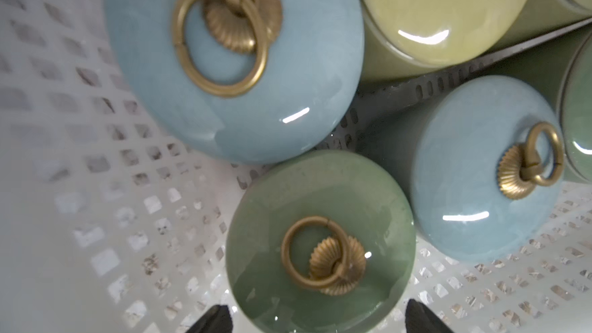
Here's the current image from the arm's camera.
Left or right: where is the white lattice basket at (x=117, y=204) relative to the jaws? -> For the white lattice basket at (x=117, y=204), it's left.
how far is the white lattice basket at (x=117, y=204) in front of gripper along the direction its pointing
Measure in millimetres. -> That'd be 11 millimetres.
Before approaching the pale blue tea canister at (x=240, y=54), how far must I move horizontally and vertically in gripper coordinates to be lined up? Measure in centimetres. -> The gripper should go 2.2 centimetres to the left and 9.0 centimetres up.
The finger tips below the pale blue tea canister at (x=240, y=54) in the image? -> Yes.
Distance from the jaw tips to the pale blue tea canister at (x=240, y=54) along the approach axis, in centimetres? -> 0.9 centimetres forward.
